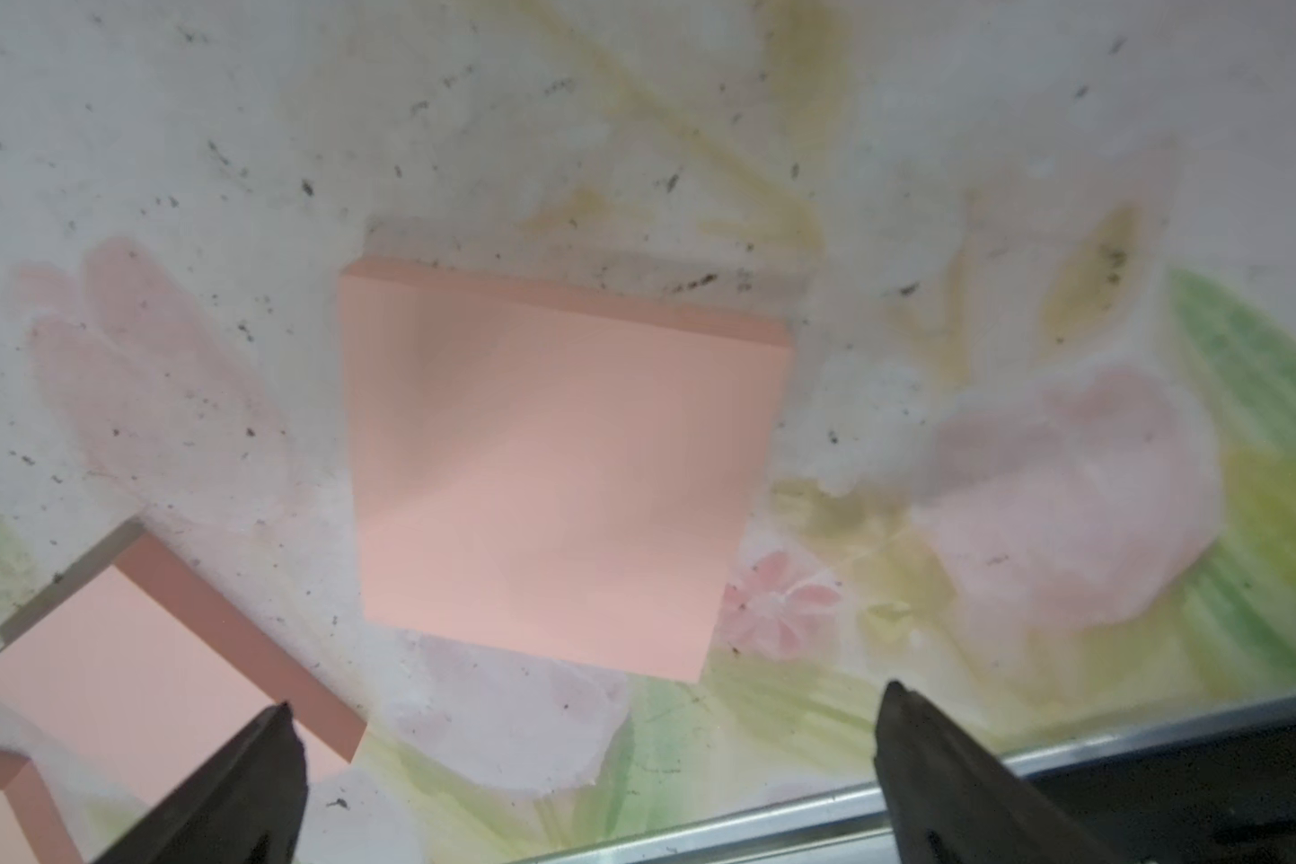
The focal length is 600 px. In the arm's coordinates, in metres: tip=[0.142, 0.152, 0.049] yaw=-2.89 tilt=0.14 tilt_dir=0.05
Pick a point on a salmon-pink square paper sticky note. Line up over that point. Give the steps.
Salmon-pink square paper sticky note: at (554, 469)
Where the gripper would land: (610, 588)
Error right in the image ≈ -0.012 m
Error up in the image ≈ 0.026 m
Image right, in the arm's axes = (cos(yaw), sin(yaw)) = (cos(-2.89), sin(-2.89)) = (-0.969, -0.249)
Image up, in the arm's axes = (-sin(yaw), cos(yaw)) = (0.249, -0.969)
Move = error right × image right + error up × image up = -0.012 × (-0.969, -0.249) + 0.026 × (0.249, -0.969) = (0.018, -0.022) m
Target = tip + move = (0.142, 0.152) + (0.018, -0.022) = (0.160, 0.130) m
Distance to move = √(0.018² + (-0.022)²) = 0.028 m
Lined up to begin with (within 0.02 m)? 0.028 ≥ 0.02, so no
